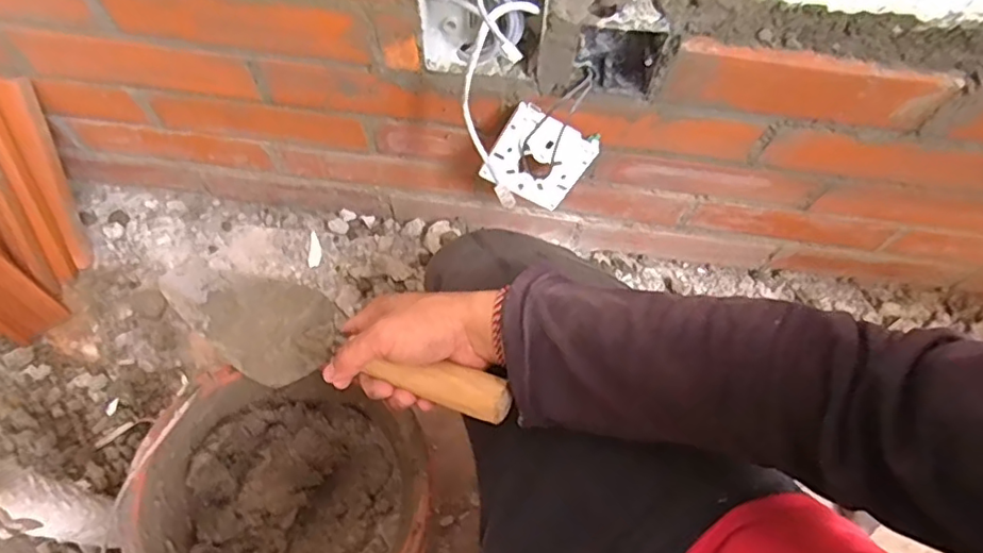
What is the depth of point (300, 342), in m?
0.448
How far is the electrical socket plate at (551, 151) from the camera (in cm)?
60.3
